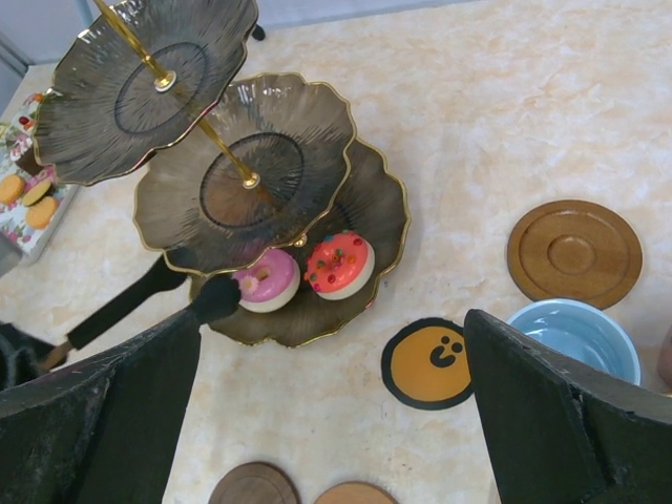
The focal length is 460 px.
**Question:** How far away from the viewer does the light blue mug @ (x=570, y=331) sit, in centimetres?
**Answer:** 34.8 cm from the camera.

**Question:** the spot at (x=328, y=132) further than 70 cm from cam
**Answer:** no

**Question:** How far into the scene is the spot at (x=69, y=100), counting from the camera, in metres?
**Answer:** I'd estimate 0.312 m.

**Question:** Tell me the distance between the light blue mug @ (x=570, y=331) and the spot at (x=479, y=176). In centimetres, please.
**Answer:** The distance is about 19.0 cm.

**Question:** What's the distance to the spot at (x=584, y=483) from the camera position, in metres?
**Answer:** It's about 0.077 m away.

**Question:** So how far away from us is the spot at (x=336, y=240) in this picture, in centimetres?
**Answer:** Around 43.9 cm.

